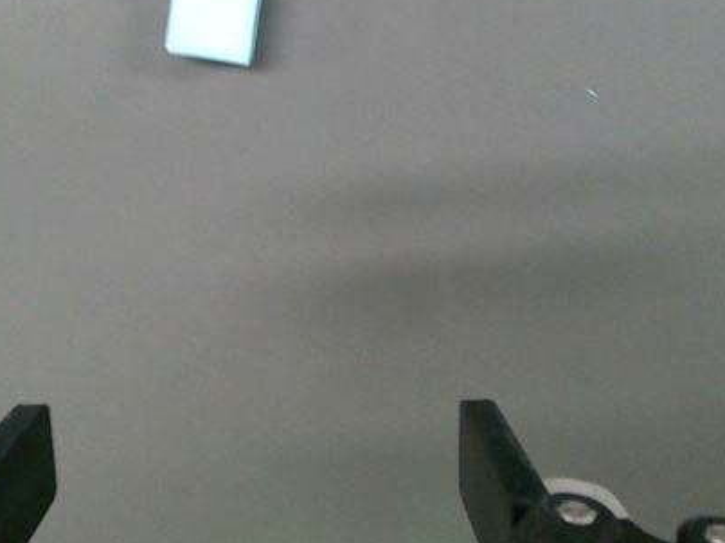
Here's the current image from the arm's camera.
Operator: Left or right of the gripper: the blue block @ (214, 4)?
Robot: left
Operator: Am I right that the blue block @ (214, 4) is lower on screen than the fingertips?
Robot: no
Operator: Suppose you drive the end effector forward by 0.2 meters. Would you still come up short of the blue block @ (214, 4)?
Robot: yes
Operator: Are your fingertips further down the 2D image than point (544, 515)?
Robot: no
